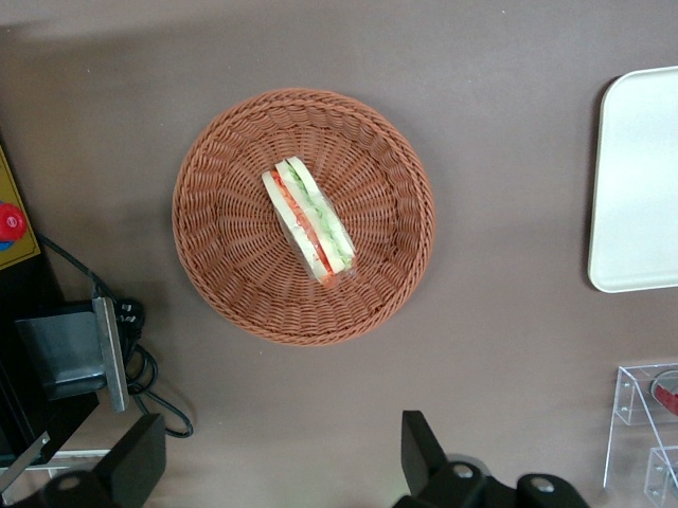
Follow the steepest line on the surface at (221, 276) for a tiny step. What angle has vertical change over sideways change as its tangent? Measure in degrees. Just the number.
59
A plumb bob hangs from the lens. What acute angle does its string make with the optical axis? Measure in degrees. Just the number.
16
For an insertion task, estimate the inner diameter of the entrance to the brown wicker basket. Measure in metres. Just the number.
0.27
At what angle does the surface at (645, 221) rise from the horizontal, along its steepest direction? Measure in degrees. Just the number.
1
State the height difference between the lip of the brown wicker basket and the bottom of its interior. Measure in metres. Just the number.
0.04
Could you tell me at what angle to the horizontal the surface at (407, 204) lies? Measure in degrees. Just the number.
65
